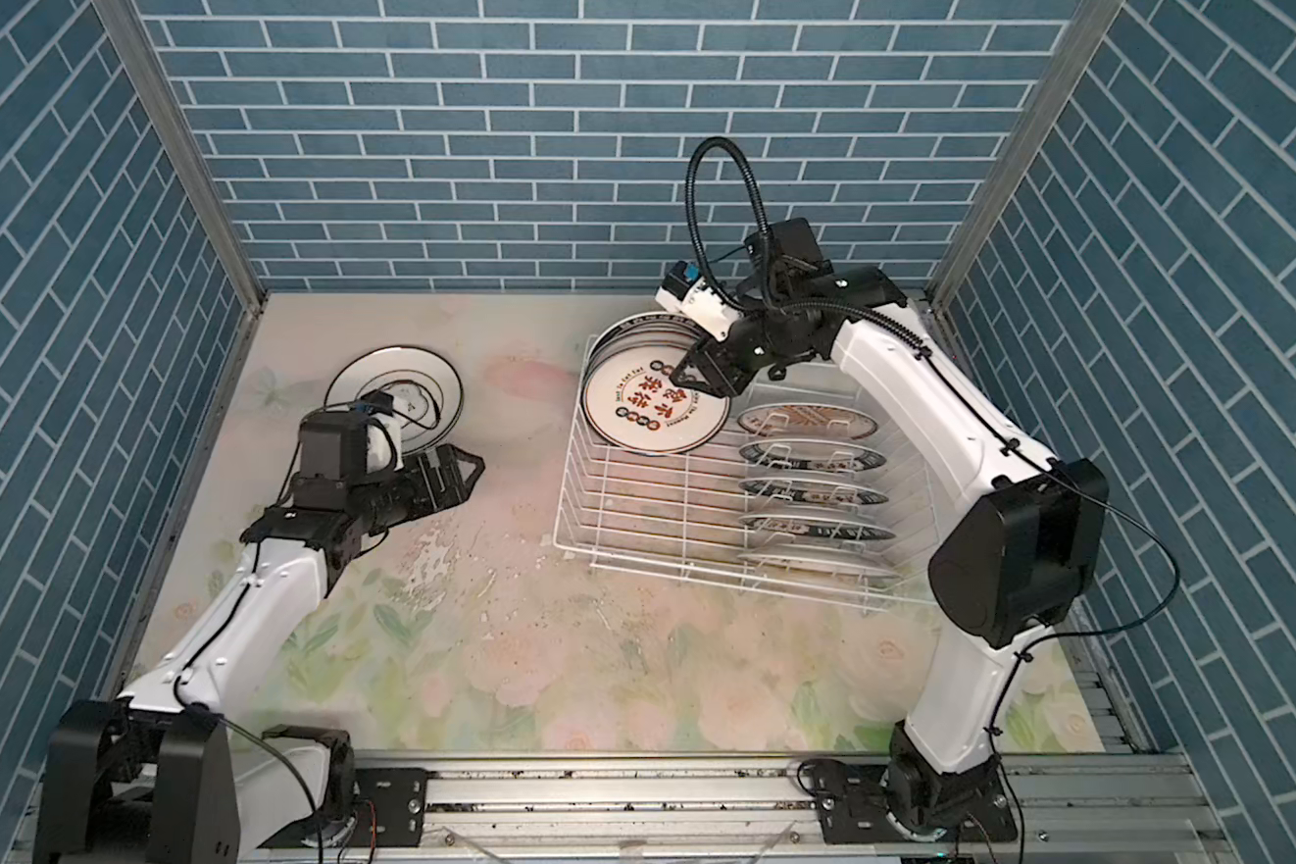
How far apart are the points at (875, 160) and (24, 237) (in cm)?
107.9
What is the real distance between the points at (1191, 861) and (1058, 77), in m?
0.908
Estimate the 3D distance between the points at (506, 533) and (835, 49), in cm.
76.6
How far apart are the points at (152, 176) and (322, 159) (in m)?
0.223
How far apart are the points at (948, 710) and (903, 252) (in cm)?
80.8
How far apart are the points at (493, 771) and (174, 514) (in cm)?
58.0
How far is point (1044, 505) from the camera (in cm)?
53.2
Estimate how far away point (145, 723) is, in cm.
43.3
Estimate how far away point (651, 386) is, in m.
0.965
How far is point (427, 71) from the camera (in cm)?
95.7
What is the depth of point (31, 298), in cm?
75.6
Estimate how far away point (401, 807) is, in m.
0.748
